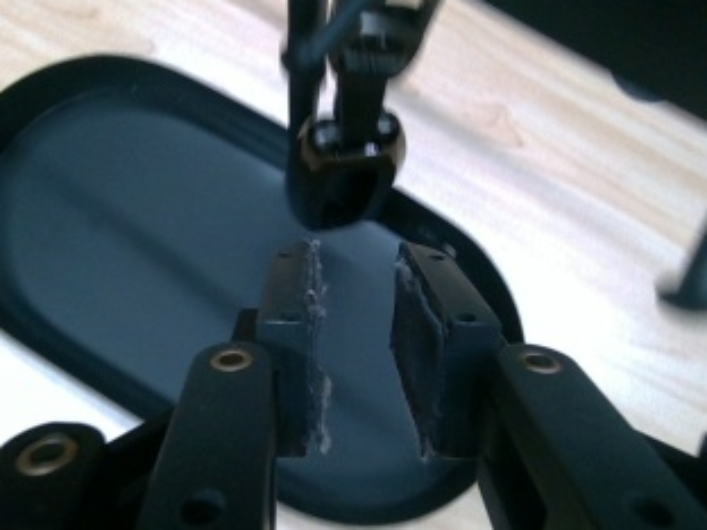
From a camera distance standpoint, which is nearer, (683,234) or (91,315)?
(91,315)

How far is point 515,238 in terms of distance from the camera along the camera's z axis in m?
0.280

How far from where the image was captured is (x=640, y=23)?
8.7cm

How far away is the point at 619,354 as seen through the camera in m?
0.273

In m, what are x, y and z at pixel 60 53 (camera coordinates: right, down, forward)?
(-0.169, -0.122, 0.271)

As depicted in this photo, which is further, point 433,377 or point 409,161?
point 409,161

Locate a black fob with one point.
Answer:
(343,175)

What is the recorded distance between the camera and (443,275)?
91 mm

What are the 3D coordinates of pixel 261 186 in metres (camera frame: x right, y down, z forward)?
(-0.050, -0.042, 0.265)

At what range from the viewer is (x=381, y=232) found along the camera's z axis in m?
0.268

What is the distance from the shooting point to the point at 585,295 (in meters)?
0.278

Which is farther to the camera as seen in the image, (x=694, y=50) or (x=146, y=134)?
(x=146, y=134)

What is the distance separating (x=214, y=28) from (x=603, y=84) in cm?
23.6

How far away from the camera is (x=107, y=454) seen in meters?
0.058

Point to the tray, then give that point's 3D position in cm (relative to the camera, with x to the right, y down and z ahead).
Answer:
(118, 200), at (-12.6, -3.5, 25.5)

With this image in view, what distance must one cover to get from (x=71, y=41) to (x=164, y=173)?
0.101 metres

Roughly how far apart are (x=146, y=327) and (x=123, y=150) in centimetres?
9.8

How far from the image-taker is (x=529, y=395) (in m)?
0.065

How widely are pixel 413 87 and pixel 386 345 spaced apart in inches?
5.96
